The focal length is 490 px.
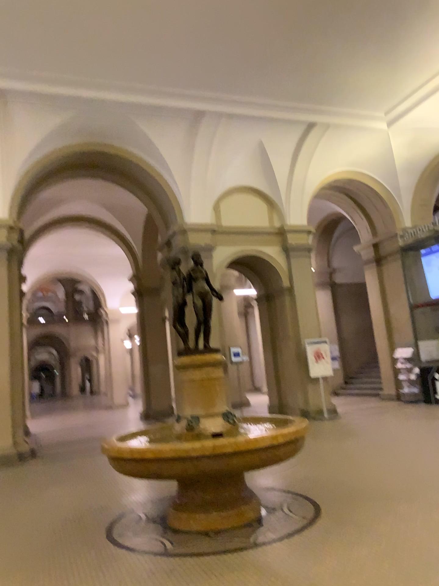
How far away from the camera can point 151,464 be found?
3.77 meters

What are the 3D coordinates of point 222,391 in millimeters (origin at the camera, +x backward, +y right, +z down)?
(-4715, 32, 1016)

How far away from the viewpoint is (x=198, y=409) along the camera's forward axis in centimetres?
465

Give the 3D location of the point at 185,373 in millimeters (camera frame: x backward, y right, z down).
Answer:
(-4602, -315, 818)

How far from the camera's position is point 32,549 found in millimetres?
3865

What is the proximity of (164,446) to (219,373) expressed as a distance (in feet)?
3.73

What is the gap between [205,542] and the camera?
12.5 ft

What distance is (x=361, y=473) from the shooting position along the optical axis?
4723mm

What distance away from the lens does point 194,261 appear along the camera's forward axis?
4875 millimetres

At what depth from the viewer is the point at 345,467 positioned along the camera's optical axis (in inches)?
195

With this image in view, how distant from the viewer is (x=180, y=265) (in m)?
4.83

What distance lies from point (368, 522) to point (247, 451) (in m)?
1.11

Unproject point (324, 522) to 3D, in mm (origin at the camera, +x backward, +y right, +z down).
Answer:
(-3904, 854, 1889)

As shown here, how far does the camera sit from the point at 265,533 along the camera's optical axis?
3.87 m
